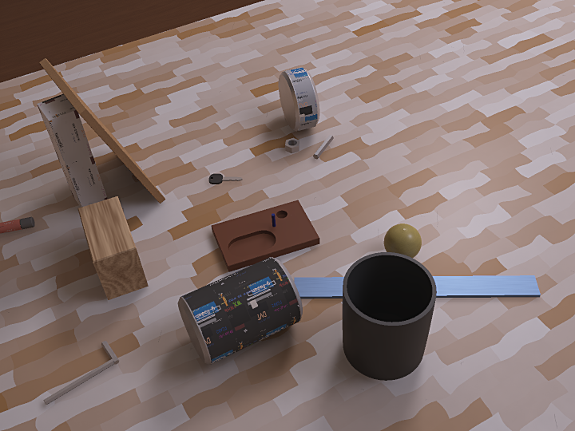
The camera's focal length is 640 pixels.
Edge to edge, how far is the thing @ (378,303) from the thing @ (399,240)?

0.063 meters

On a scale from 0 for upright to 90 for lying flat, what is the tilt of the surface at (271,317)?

22 deg

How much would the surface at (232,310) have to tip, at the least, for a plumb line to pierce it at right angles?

31 deg

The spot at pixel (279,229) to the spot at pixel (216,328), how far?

0.193 meters

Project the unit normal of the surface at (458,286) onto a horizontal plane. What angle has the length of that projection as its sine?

0 deg

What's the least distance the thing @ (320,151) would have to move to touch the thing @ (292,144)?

0.024 meters

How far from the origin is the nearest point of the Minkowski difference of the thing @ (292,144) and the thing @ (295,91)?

0.013 meters

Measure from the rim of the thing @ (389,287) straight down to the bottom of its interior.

0.093 meters

